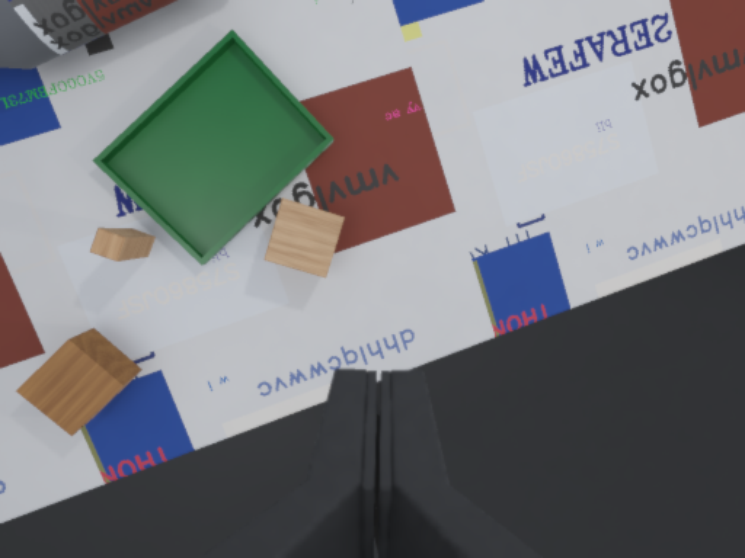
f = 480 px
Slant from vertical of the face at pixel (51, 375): 90°
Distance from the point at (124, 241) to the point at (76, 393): 4.1 in
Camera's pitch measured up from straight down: 10°
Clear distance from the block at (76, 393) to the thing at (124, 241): 2.3 in
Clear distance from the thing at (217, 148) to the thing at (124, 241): 0.4 in
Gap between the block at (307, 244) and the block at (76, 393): 4.7 in
